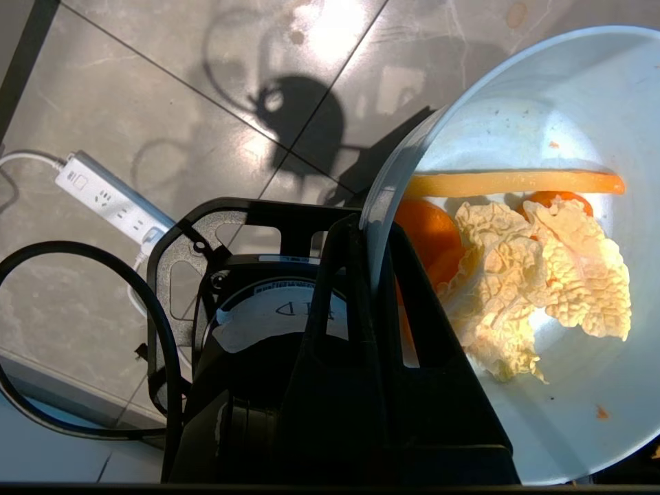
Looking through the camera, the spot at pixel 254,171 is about 0.714 m away.
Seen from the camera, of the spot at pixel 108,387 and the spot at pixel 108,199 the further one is the spot at pixel 108,387.
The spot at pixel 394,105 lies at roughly 0.700 m from the camera.
